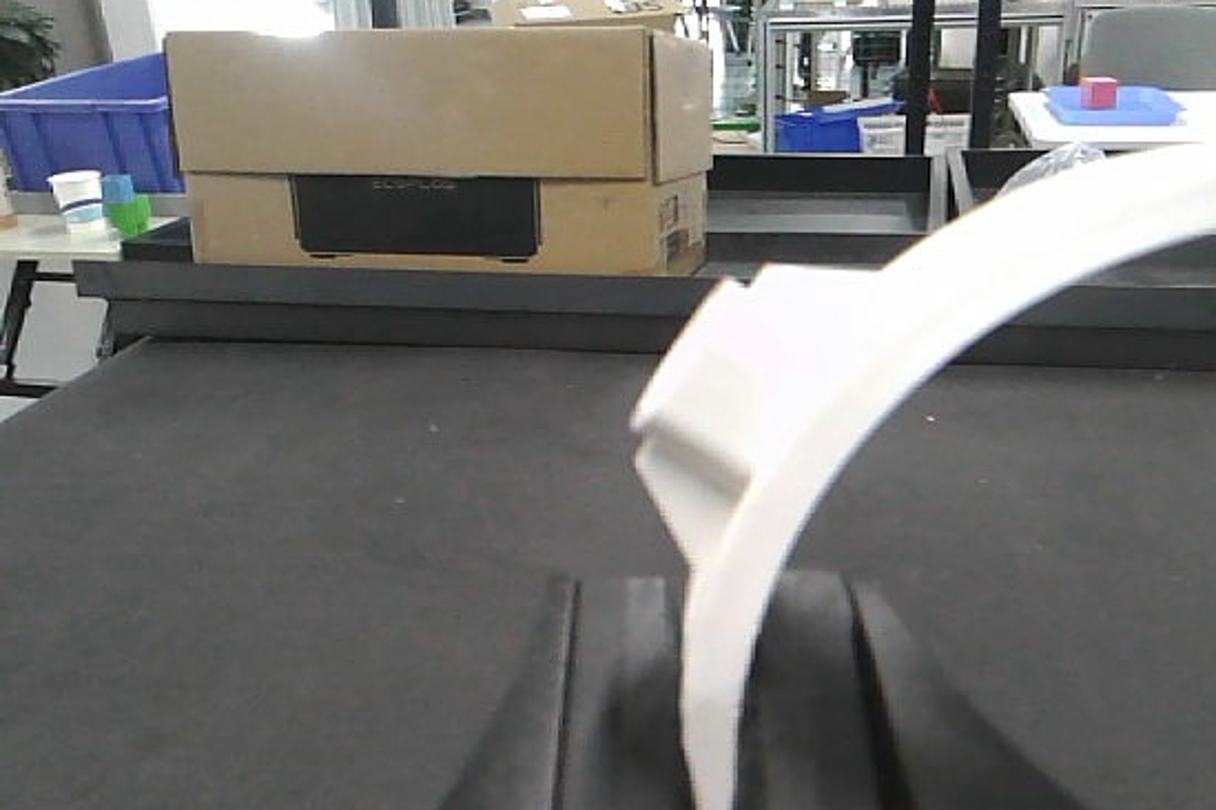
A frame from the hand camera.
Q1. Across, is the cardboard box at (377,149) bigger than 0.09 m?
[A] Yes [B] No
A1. A

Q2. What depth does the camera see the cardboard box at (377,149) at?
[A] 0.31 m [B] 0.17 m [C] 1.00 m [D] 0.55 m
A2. C

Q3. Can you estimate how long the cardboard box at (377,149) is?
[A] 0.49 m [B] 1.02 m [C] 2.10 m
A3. A

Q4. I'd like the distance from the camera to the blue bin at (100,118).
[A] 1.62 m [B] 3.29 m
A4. A

